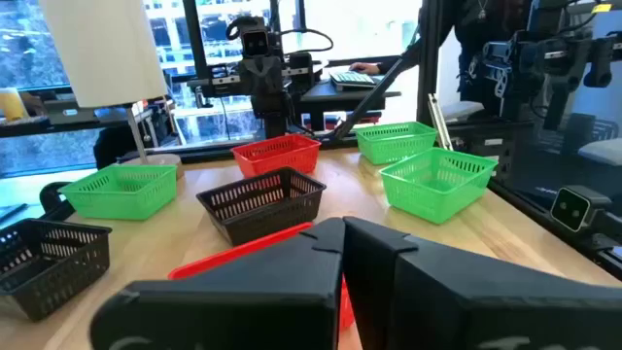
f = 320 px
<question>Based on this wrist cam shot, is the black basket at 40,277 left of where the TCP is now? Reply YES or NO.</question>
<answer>YES</answer>
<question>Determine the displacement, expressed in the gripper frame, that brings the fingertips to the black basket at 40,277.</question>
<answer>left 28.3 centimeters / down 14.4 centimeters / forward 16.1 centimeters</answer>
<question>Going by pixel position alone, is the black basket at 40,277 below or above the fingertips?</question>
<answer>below</answer>
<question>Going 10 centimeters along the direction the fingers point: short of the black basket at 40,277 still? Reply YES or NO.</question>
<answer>YES</answer>
